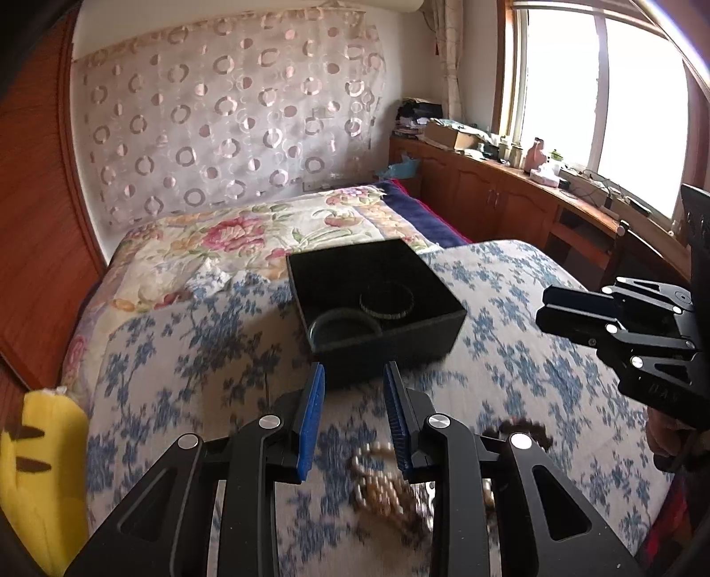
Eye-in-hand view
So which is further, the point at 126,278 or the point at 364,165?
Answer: point at 364,165
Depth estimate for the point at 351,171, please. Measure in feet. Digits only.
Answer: 7
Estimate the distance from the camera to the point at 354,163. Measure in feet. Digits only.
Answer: 6
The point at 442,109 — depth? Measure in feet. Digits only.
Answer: 6
